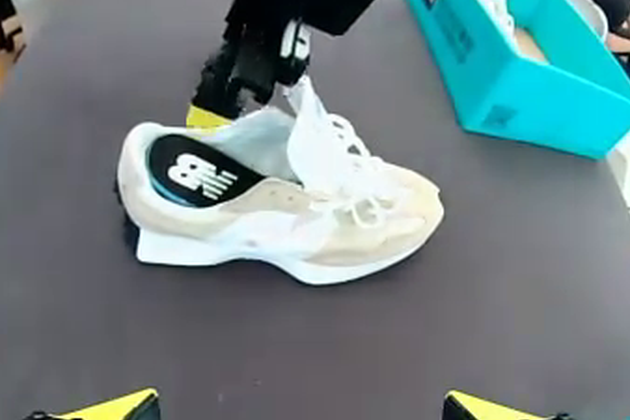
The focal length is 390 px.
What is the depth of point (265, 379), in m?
0.315
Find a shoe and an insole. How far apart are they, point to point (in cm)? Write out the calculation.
Shoe: pixel (282, 189), depth ≈ 26.3 cm
Insole: pixel (191, 170), depth ≈ 28.6 cm
Difference in the image plane ≈ 7.4 cm
Depth difference = 28.6 - 26.3 = 2.3 cm
Distance = √(difference in the image plane² + depth difference²) = √(7.4² + 2.3²) = 7.7 cm
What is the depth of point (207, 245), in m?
0.317
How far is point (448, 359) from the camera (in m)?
0.345
